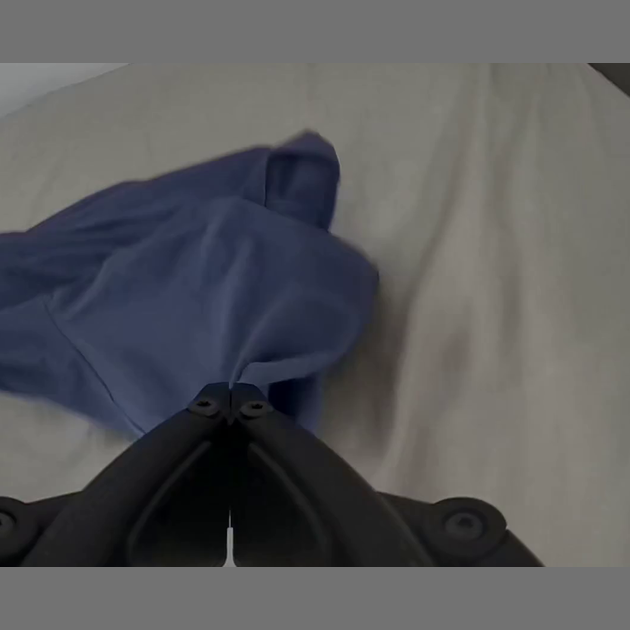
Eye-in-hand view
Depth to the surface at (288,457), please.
7.8 cm
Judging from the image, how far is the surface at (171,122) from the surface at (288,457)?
43.8 cm
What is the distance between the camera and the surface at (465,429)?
19.3 cm
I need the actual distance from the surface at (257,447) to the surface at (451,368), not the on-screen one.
15.9 cm
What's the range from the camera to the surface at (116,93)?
44.4 cm
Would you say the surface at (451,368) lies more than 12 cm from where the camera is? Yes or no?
Yes
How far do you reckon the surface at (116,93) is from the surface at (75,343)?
51.6 cm
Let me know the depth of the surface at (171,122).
36.2 cm
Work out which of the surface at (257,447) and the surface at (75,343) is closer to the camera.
The surface at (257,447)
